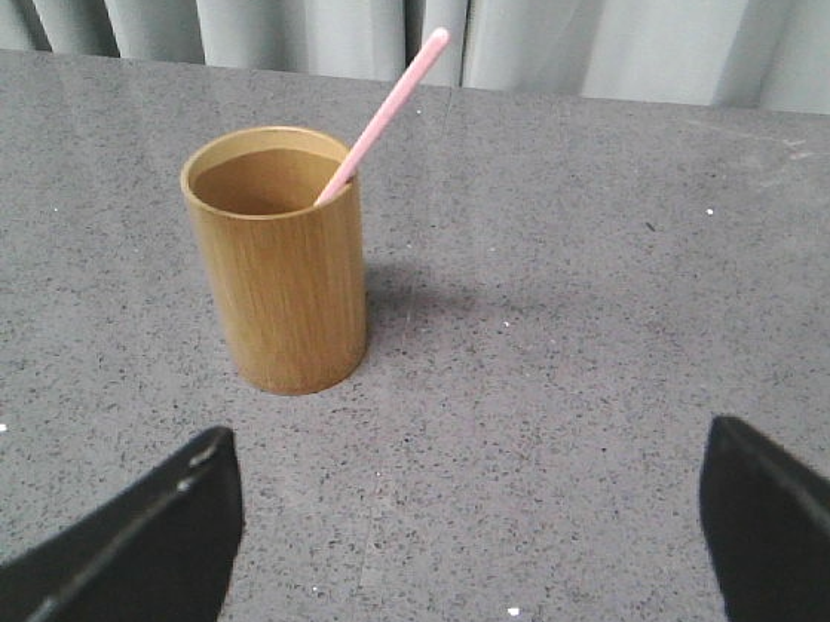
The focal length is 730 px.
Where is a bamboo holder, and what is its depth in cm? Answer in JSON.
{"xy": [278, 262], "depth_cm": 34.4}
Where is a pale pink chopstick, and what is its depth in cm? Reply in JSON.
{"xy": [385, 112], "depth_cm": 31.8}
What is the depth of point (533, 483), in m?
0.383
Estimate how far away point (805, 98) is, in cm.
71.2
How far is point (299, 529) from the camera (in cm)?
35.7
